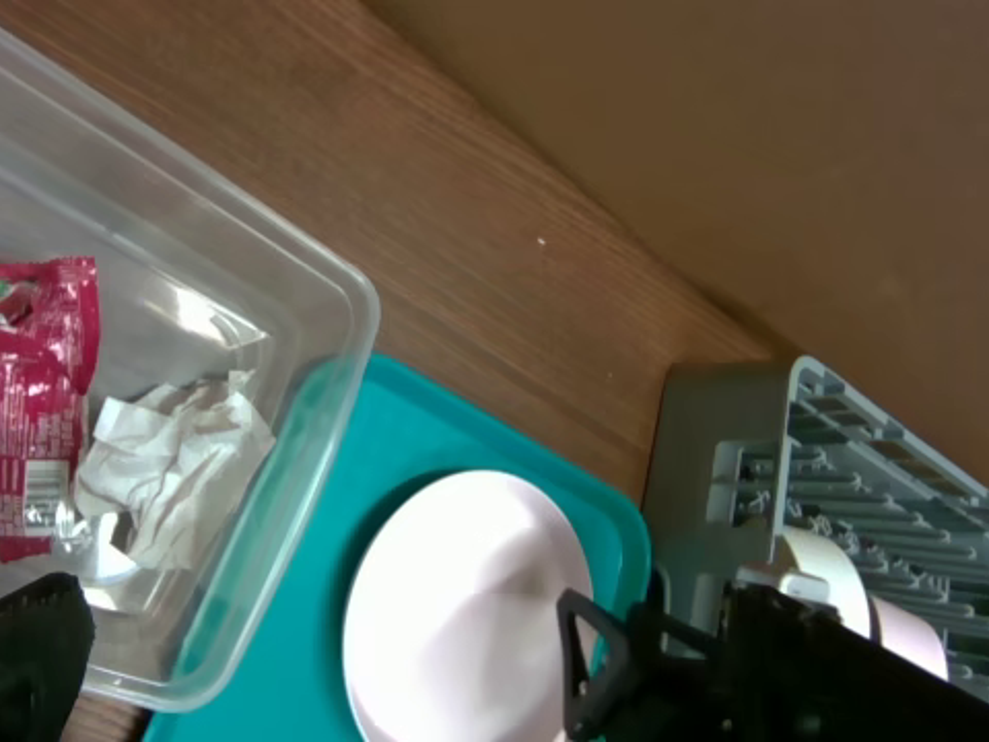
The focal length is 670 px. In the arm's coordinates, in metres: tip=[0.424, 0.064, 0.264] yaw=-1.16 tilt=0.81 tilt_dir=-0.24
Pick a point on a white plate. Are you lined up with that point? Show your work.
White plate: pixel (474, 559)
Going straight down, the gripper lands at: (115, 516)
Offset right in the picture ≈ 0.214 m
Offset up in the picture ≈ -0.031 m
Picture right, in the arm's axes = (cos(yaw), sin(yaw)) = (cos(-1.16), sin(-1.16)) = (0.399, -0.917)
Picture up, in the arm's axes = (-sin(yaw), cos(yaw)) = (0.917, 0.399)
Move = offset right × picture right + offset up × picture up = 0.214 × (0.399, -0.917) + (-0.031) × (0.917, 0.399) = (0.057, -0.209) m
Goal = tip + move = (0.424, 0.064) + (0.057, -0.209) = (0.481, -0.145) m
Length of the move = √(0.057² + (-0.209)²) = 0.217 m
Lined up (within 0.02 m)? 0.217 ≥ 0.02, so no
